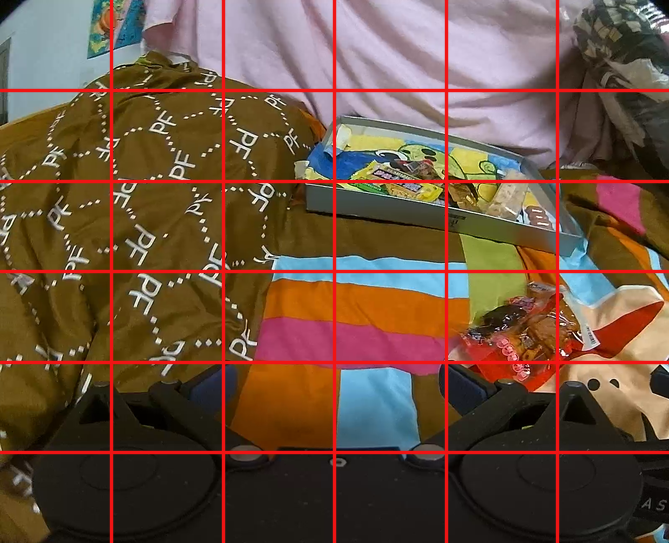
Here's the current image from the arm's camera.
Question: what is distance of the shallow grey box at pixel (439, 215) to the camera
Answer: 322 mm

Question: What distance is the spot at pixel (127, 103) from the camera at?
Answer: 270 mm

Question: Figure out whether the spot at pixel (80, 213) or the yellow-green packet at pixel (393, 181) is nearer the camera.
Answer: The spot at pixel (80, 213)

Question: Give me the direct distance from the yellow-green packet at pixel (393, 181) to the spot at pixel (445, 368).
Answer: 290 mm

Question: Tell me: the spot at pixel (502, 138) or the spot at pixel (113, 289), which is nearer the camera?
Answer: The spot at pixel (113, 289)

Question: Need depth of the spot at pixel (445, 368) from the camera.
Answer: 128 mm

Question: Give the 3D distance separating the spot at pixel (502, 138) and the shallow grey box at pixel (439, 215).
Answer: 299 mm

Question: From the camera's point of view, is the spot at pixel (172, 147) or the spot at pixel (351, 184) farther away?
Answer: The spot at pixel (351, 184)

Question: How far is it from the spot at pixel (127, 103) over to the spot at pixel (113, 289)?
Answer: 243 mm

